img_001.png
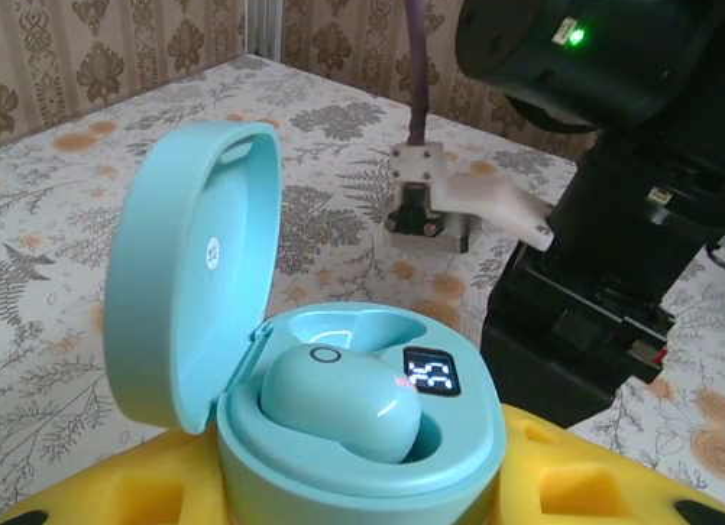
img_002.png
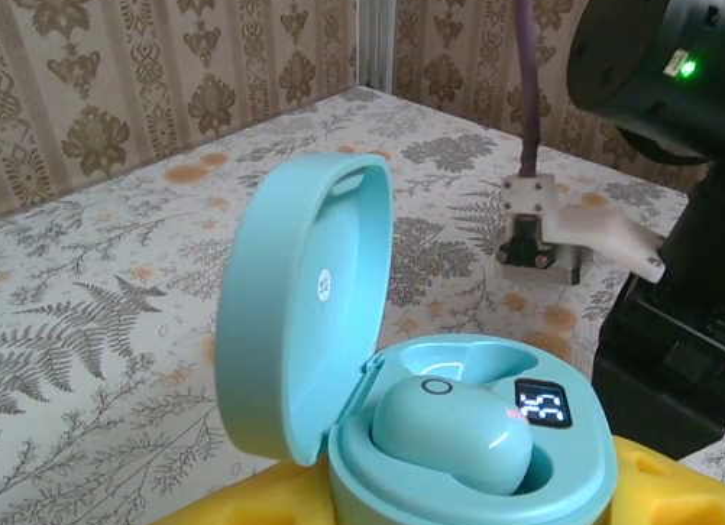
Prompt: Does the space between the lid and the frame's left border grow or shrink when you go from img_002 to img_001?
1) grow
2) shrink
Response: 2

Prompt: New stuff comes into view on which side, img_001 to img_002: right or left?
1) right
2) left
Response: 2

